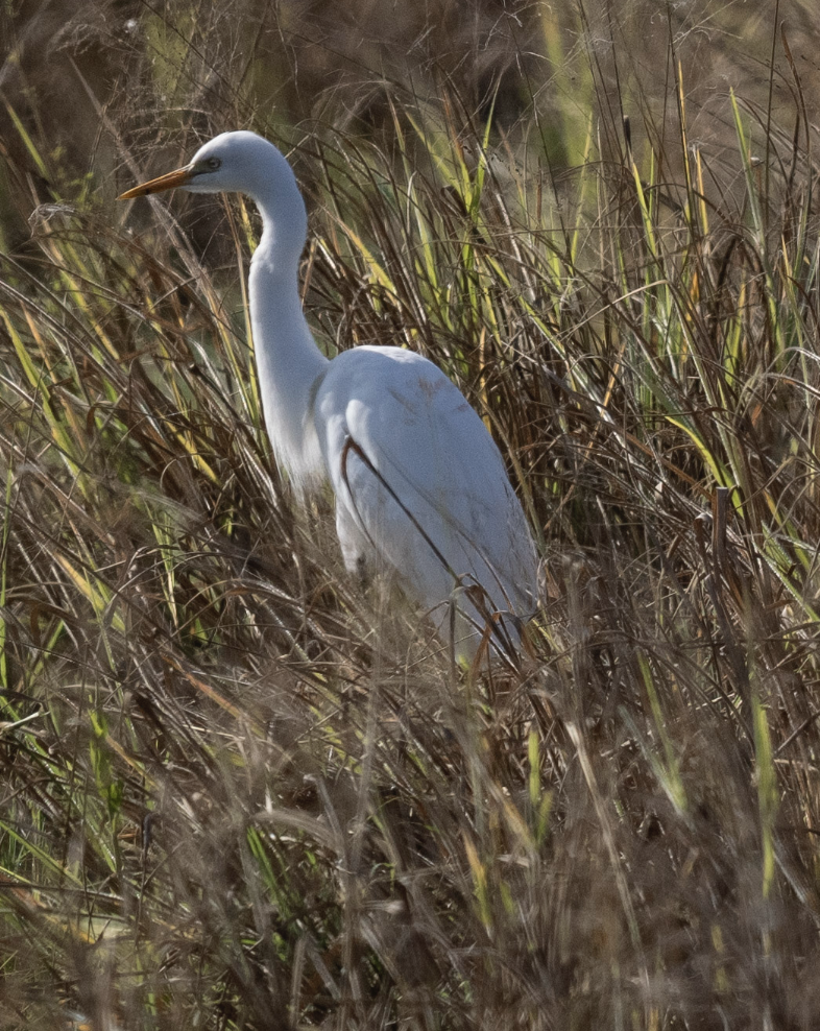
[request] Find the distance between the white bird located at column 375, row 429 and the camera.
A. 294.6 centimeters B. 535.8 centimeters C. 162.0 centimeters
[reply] C.
